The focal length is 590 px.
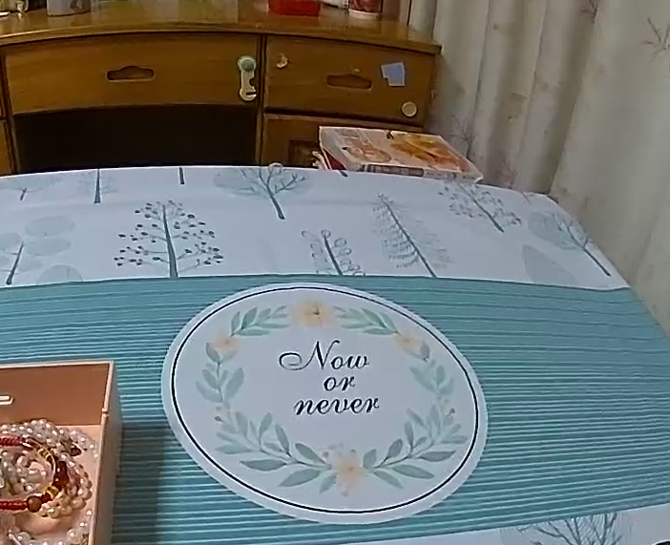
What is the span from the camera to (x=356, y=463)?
0.308m

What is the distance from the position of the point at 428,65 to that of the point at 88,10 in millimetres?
716

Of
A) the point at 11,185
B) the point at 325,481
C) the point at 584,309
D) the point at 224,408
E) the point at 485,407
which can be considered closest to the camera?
the point at 325,481

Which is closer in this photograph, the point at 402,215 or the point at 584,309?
the point at 584,309

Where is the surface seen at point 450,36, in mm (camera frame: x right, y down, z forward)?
(255, -492, 1136)

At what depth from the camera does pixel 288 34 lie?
1053 millimetres

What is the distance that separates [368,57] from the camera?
43.40 inches

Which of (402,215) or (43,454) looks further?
(402,215)

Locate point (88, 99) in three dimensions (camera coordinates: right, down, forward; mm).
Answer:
(-446, -355, 1035)

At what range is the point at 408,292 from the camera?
17.94 inches

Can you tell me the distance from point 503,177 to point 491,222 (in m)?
0.494

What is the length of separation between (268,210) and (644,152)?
0.464 meters

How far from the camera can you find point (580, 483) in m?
0.325

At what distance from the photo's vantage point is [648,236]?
59.9cm

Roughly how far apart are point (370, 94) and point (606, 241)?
577 mm

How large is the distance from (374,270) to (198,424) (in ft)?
0.697

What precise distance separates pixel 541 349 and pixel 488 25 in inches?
29.98

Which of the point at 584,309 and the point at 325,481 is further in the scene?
the point at 584,309

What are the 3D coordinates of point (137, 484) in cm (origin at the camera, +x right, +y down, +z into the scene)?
(-9.9, 10.6, 27.1)

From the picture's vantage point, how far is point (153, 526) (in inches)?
9.94

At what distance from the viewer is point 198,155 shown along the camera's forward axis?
1.174 m

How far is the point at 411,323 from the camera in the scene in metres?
0.424

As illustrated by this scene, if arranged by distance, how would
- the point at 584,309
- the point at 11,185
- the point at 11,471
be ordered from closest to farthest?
the point at 11,471 < the point at 584,309 < the point at 11,185
